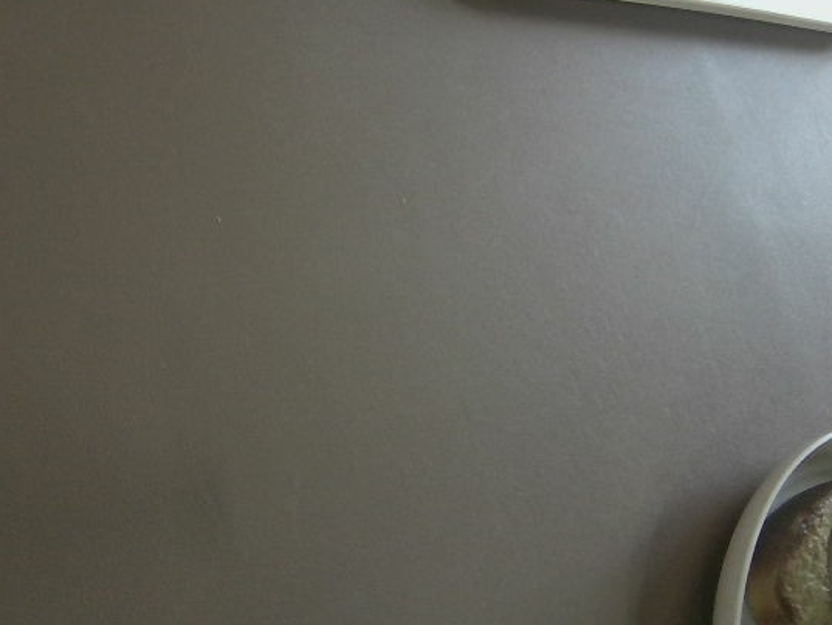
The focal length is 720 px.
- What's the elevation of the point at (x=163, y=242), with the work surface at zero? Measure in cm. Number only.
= 0.0
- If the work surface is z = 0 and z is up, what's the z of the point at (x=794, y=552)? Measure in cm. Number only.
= 2.4
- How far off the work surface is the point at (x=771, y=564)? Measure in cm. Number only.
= 1.8
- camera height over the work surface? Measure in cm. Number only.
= 23.1
